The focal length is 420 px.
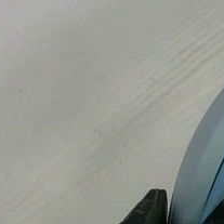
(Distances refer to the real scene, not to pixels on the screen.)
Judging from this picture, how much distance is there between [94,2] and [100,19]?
0.012m

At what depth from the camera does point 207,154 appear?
11.2 cm

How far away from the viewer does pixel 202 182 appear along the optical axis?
0.111 metres

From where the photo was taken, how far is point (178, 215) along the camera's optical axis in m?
0.113

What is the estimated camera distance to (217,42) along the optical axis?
0.284m

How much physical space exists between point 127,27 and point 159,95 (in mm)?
51

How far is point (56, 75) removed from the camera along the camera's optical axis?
301 mm

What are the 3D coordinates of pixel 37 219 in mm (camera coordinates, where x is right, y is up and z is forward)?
(-49, -72, 292)

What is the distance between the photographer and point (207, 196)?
0.111m

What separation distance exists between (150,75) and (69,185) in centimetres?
9.2

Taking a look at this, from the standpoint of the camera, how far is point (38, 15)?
308mm

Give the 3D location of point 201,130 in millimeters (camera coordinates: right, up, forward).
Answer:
(26, -5, 121)

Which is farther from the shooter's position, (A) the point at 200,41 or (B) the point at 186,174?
(A) the point at 200,41

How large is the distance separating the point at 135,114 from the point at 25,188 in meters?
0.089

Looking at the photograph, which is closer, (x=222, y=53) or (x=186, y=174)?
(x=186, y=174)

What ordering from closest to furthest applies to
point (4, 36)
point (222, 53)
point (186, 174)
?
1. point (186, 174)
2. point (222, 53)
3. point (4, 36)

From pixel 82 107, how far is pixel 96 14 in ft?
0.209

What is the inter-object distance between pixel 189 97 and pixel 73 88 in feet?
0.258

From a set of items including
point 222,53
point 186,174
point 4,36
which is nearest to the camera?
point 186,174

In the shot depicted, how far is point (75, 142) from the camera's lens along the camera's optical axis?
0.294 metres

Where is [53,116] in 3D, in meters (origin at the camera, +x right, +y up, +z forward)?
(-0.038, -0.003, 0.298)

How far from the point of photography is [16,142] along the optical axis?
301 millimetres
